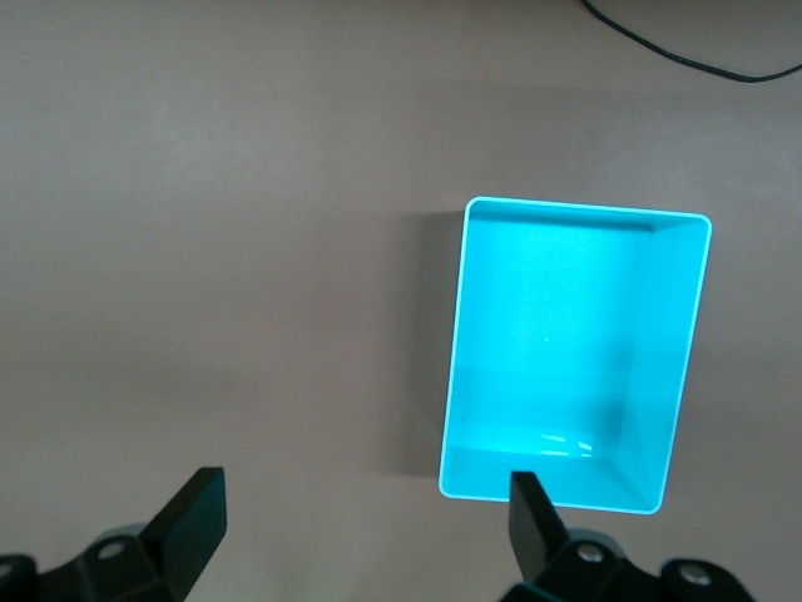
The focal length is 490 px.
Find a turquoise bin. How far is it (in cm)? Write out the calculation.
Position in the image: (578, 295)
Edge pixels: (452, 344), (685, 366)
Apparent size = sqrt((685 - 452)^2 + (366 - 344)^2) = 234 px
True size ≈ 24.1 cm
Distance from the camera = focal length * true size / apparent size = 490 * 24.1 / 234 = 50.5 cm
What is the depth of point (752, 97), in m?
0.511
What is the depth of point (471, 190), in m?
0.538
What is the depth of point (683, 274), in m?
0.479
